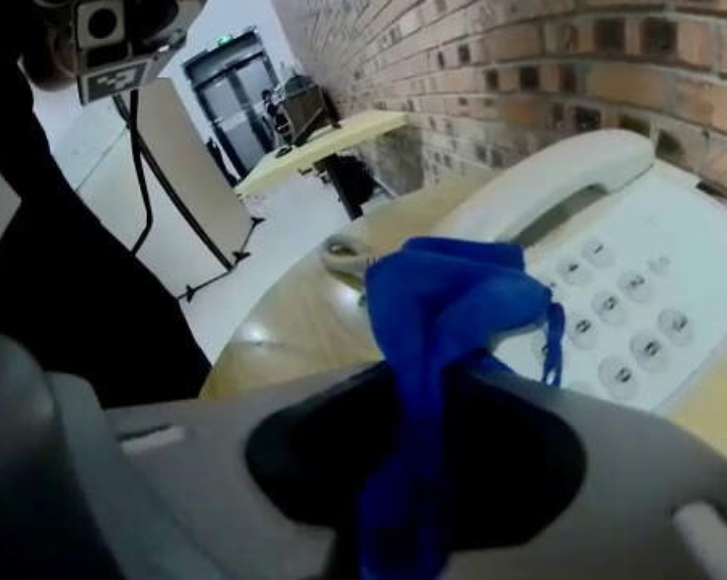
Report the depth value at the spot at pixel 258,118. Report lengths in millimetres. 4125 mm
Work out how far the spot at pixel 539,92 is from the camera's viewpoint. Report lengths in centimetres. 24.0 cm
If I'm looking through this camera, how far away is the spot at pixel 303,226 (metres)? 2.200 m
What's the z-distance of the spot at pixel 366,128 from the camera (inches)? 26.3 in
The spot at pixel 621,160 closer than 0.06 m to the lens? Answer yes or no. no
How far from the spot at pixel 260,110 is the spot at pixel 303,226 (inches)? 148.8 in
